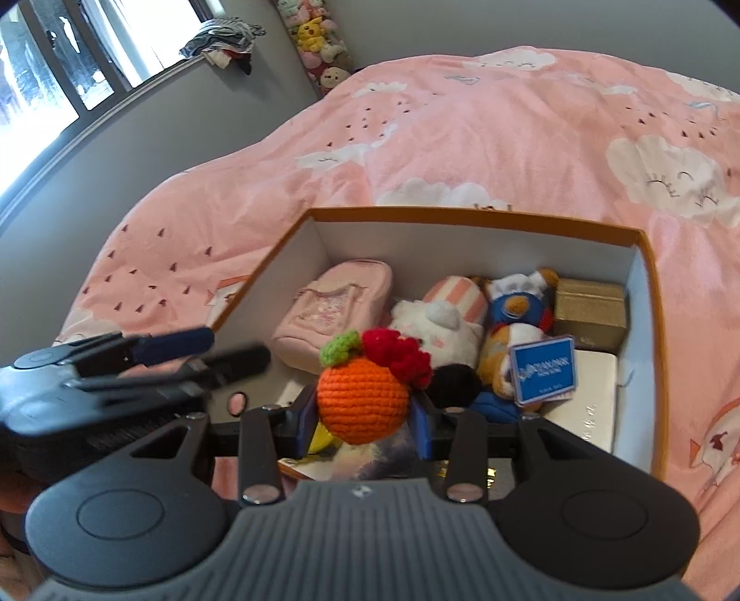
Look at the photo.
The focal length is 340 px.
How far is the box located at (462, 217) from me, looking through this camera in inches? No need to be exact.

Roughly 10 inches.

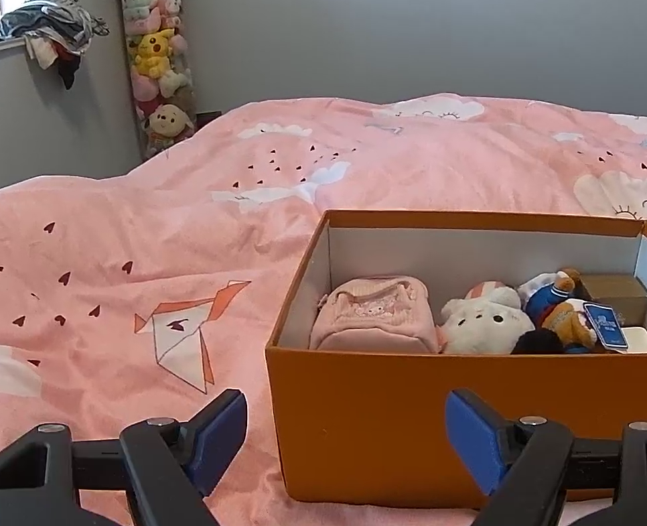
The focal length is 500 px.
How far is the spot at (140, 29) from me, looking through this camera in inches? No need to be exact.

Roughly 72 inches.

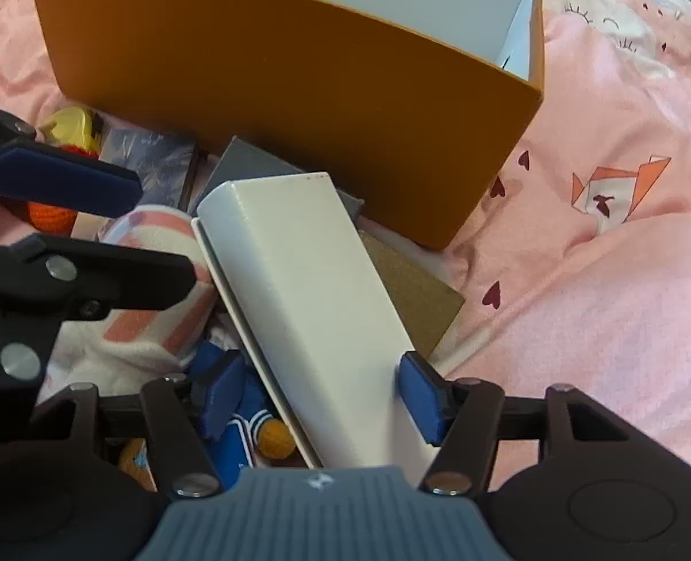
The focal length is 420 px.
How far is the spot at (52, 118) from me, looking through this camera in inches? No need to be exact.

Roughly 9 inches.

